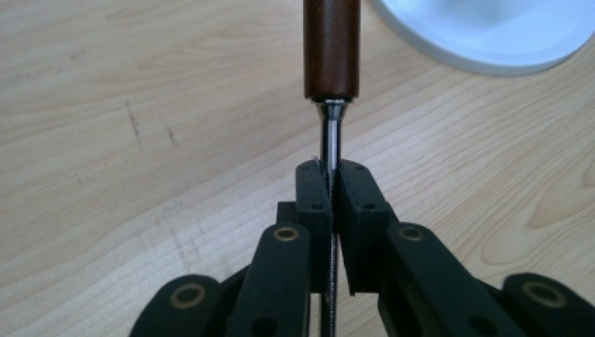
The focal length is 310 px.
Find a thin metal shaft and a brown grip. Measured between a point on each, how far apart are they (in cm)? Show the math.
Thin metal shaft: at (331, 108), depth ≈ 8.4 cm
Brown grip: at (331, 16), depth ≈ 8.1 cm
Offset across the image ≈ 2.4 cm
Depth offset = 8.4 − 8.1 = 0.3 cm
Distance = √(offset across the image² + depth offset²) = √(2.4² + 0.3²) = 2.4 cm
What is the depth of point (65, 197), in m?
0.191
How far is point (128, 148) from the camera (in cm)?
20.4
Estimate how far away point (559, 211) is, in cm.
20.5
